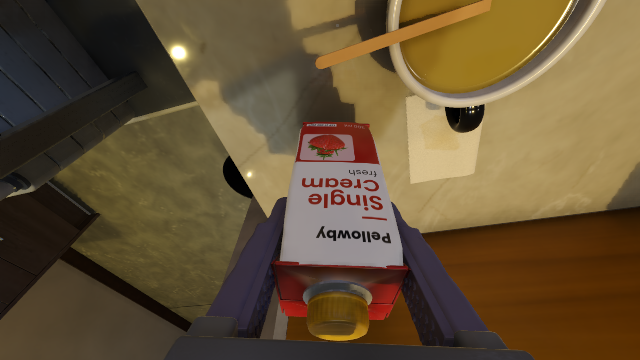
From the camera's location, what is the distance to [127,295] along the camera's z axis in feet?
7.307

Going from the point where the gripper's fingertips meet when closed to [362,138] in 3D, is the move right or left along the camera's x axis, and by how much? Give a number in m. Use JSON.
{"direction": "right", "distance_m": 0.019}

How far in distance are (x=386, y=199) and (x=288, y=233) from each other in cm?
5.2

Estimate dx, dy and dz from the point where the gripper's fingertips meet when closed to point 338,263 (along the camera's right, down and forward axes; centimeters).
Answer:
(-0.3, 1.3, -7.1)

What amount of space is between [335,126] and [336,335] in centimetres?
13.1

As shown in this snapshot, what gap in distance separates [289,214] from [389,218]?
48 mm

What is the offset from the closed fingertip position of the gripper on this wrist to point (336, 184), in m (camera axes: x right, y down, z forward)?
(-0.001, -0.018, -0.036)

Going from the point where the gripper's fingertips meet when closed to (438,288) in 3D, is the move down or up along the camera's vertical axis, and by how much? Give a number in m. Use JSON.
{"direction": "down", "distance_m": 0.018}

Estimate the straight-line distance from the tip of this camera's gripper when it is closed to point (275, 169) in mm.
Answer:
124

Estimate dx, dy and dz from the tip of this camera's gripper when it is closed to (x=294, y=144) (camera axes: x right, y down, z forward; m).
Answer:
(-0.036, -0.057, 0.081)

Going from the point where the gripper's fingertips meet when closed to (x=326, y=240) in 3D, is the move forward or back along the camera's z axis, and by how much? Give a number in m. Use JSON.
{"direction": "back", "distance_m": 0.063}

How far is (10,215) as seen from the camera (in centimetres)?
120.8

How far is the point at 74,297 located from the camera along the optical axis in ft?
6.105

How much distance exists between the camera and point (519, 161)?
9.93 inches

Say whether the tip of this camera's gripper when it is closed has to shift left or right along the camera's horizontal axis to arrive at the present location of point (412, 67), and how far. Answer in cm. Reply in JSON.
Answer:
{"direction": "right", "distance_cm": 4.7}

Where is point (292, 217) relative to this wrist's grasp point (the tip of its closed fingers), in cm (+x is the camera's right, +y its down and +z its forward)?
(-2.3, -0.3, -5.3)

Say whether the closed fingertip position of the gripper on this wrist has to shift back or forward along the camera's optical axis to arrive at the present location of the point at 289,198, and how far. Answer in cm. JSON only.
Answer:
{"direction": "back", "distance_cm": 4.3}

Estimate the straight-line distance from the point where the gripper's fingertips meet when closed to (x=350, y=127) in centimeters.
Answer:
6.2

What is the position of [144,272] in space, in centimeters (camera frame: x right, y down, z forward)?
(-153.4, 80.8, 211.0)

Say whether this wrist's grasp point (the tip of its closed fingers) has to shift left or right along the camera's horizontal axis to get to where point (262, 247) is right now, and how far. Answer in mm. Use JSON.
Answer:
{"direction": "left", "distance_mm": 36}
